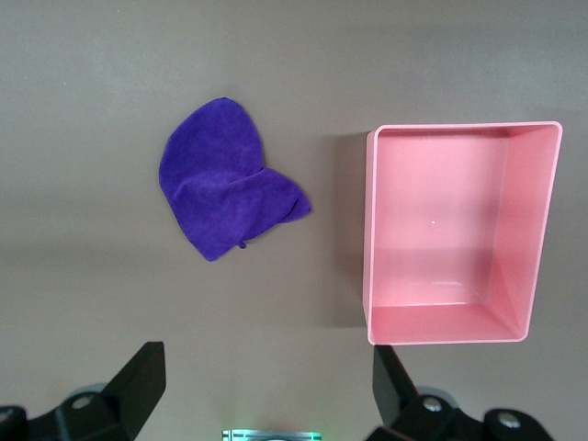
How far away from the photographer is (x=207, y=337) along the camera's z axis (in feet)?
2.117

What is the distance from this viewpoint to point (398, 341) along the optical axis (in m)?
0.530

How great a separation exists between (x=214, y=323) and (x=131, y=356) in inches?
6.81

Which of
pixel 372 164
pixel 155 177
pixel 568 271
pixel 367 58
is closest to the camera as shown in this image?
pixel 372 164

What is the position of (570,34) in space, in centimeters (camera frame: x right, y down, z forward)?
(39.7, -27.2, 51.2)

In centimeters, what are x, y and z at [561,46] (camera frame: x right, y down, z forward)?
(38.9, -25.7, 51.6)

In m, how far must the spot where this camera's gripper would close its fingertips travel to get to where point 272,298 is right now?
0.468

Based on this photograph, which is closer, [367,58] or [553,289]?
[367,58]

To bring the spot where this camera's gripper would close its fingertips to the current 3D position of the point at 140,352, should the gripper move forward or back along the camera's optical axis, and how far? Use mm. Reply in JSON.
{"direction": "back", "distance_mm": 27}

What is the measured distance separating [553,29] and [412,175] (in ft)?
0.926

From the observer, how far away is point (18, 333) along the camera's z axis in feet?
2.112

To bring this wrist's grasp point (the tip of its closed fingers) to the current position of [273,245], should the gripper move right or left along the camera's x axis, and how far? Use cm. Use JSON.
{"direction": "left", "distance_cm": 2.8}

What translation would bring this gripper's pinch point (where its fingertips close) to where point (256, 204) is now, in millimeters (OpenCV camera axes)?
(-51, -87, 399)

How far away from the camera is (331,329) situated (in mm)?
640

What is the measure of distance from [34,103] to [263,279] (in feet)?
1.476

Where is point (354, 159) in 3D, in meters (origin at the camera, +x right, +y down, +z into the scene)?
(0.091, -0.099, 0.560)

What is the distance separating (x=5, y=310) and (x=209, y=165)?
1.519 ft

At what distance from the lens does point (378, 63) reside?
0.523 metres

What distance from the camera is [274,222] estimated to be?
1.895ft

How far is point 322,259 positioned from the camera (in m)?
0.605

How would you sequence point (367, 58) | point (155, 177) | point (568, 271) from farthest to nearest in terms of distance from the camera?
1. point (568, 271)
2. point (155, 177)
3. point (367, 58)

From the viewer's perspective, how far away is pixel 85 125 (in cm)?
54.6

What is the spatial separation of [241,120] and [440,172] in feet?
1.057

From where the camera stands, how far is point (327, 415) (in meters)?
0.692

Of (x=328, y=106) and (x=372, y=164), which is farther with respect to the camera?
(x=328, y=106)

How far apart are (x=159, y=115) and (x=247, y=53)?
0.536 ft

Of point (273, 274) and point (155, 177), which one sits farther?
point (273, 274)
